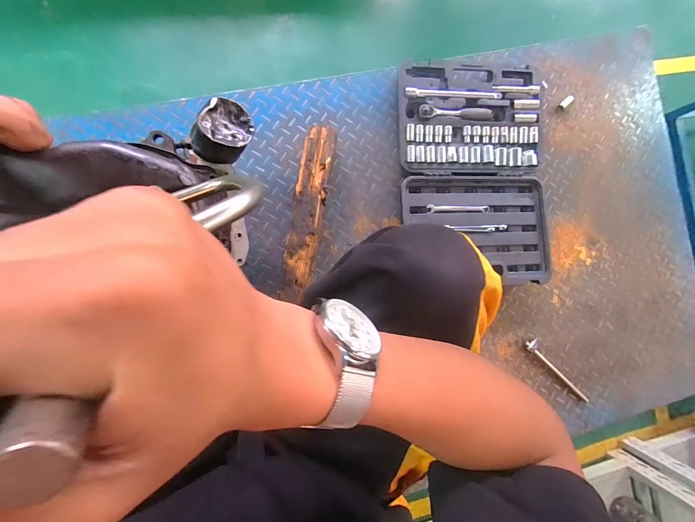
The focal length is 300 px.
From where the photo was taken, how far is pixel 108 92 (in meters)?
1.48

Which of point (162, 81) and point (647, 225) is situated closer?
point (647, 225)

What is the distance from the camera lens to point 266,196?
72.1 cm

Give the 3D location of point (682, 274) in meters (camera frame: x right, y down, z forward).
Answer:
(0.944, 0.039, 0.838)

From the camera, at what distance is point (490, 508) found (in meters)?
0.19

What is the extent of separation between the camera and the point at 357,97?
29.46 inches

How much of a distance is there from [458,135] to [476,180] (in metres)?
0.12

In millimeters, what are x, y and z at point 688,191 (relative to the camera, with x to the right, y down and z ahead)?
(1532, -314, 1338)

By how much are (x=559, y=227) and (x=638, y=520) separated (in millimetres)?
1529

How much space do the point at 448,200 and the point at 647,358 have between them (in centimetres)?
73.3

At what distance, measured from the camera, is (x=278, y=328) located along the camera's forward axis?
0.434 ft

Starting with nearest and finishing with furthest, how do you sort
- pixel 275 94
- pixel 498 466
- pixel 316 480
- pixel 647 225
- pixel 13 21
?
pixel 498 466, pixel 316 480, pixel 275 94, pixel 647 225, pixel 13 21

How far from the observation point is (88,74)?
143.9 cm

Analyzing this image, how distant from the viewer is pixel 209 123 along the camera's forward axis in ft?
1.31

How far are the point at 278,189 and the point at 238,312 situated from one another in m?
0.68

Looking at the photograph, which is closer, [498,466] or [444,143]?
[498,466]

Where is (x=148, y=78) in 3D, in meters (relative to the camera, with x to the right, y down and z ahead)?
(-1.006, -0.921, 1.504)

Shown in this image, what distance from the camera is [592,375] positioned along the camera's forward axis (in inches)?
32.17

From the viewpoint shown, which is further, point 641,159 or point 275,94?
point 641,159

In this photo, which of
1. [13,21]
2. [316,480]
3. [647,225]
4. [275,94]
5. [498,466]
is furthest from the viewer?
[13,21]

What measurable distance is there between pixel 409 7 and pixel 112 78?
1492mm

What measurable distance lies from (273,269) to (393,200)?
0.35 m

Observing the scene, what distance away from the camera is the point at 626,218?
848mm
